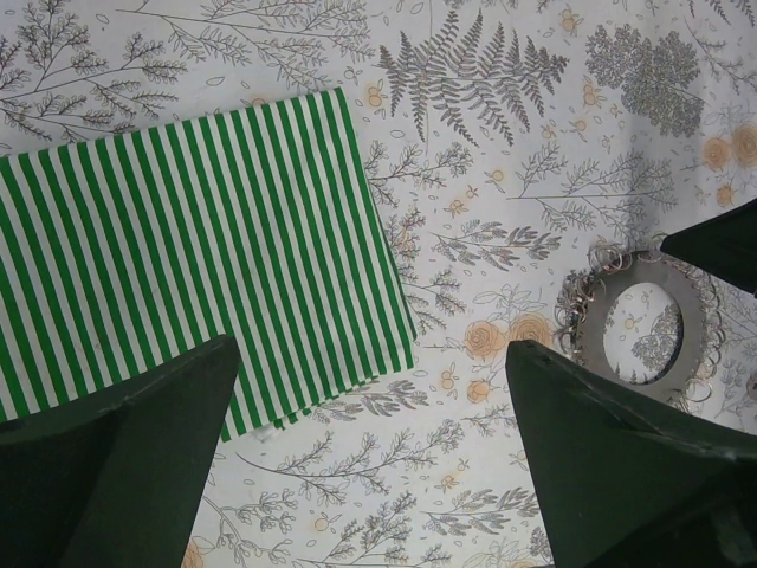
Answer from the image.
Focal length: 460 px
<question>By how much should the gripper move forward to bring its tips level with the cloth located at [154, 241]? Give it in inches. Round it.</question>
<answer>4 inches.</answer>
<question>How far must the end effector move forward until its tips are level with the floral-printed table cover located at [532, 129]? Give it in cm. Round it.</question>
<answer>24 centimeters.</answer>
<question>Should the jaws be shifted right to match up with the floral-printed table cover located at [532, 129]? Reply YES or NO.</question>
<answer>YES.</answer>
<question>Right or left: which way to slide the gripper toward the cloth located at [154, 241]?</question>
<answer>Left.</answer>
